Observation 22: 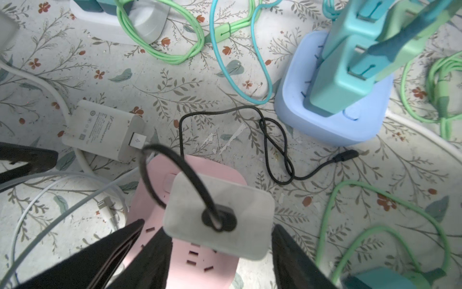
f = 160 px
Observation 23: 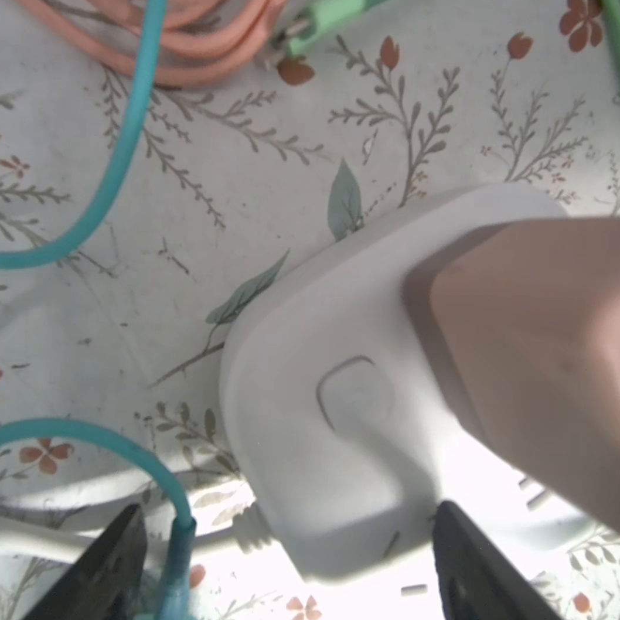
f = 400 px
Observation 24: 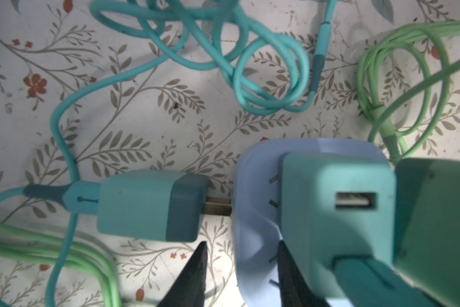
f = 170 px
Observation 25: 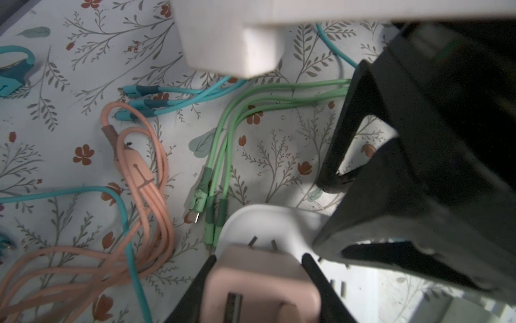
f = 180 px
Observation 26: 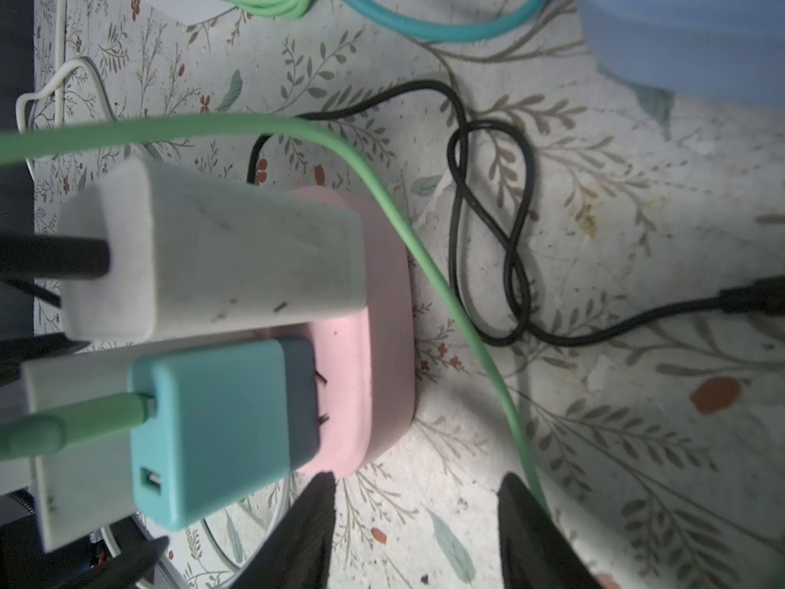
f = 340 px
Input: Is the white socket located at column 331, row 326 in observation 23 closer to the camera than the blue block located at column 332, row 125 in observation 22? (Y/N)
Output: Y
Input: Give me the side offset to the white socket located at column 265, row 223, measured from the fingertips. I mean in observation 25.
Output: 0.6 cm right
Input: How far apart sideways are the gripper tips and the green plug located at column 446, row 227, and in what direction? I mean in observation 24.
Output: 6.2 cm right
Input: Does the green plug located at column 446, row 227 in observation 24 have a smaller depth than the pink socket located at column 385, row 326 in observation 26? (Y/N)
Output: Y
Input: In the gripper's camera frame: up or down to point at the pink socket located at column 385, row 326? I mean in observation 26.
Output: up
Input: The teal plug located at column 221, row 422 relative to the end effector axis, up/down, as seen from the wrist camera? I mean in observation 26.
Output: 2.0 cm up
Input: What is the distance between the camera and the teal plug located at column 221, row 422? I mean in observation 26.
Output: 9.0 cm
